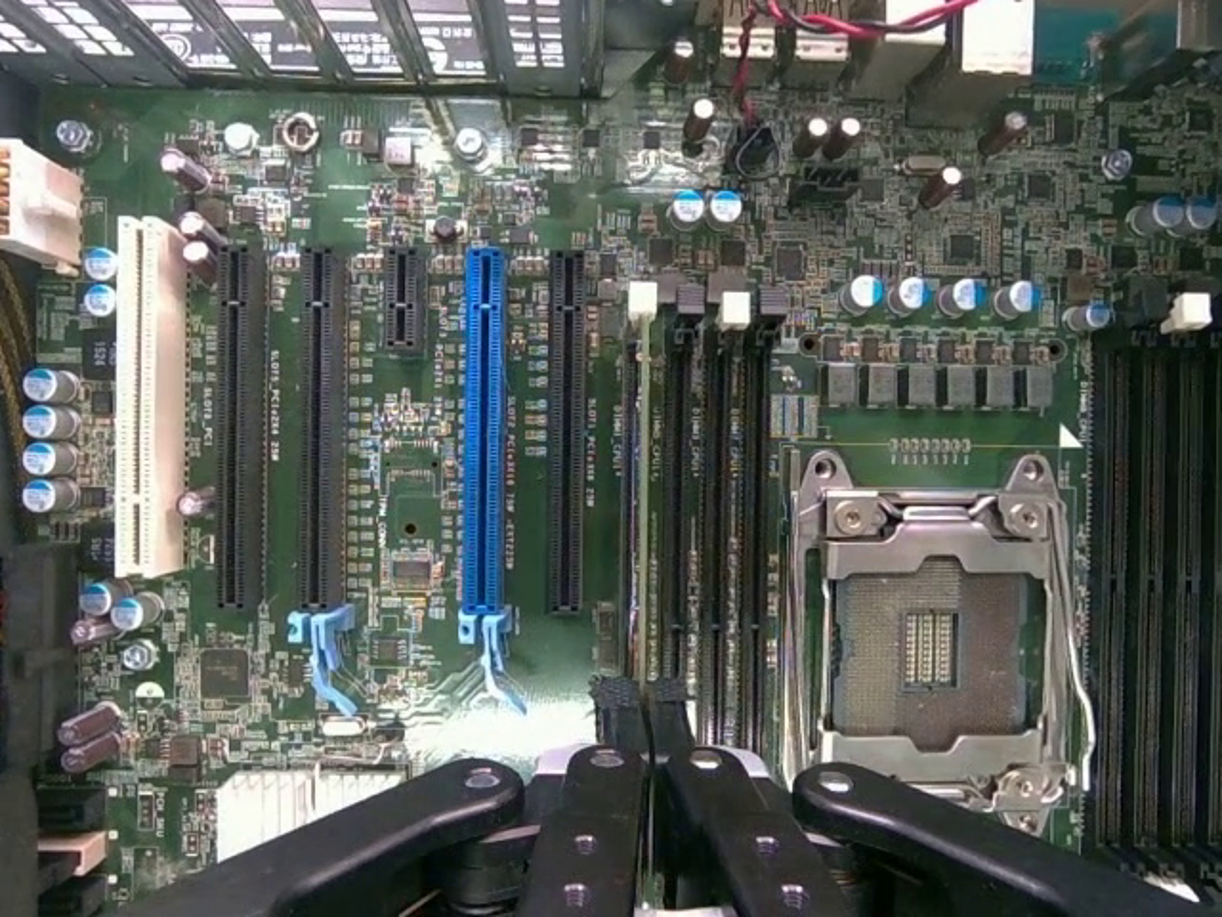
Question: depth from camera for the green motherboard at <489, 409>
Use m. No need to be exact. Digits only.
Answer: 0.19

